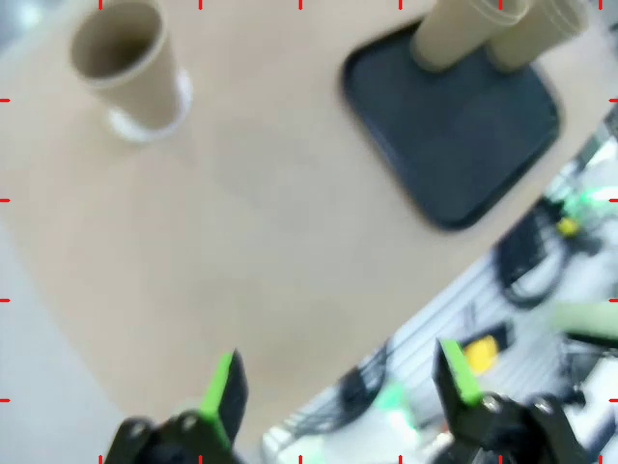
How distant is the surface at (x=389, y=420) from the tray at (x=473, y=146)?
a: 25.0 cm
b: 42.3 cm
b
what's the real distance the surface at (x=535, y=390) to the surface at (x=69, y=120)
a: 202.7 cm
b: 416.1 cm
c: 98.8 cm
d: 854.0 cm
c
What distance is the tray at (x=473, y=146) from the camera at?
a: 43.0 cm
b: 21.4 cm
a
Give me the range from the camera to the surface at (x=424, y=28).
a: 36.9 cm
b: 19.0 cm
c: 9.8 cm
a
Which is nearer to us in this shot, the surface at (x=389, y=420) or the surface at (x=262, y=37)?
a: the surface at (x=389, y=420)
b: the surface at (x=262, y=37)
b
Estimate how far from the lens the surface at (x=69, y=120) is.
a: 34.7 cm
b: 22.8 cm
a
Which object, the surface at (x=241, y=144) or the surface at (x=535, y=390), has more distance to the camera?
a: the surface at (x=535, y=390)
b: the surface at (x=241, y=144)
a
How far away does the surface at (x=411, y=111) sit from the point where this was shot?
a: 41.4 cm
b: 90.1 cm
a
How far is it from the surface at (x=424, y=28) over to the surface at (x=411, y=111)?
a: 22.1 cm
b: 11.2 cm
b
